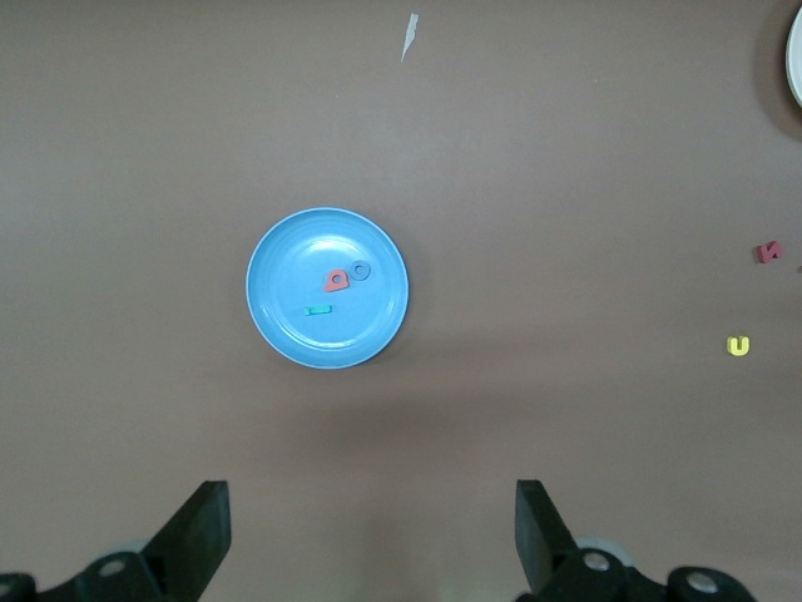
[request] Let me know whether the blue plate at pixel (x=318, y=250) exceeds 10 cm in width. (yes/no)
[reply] Yes
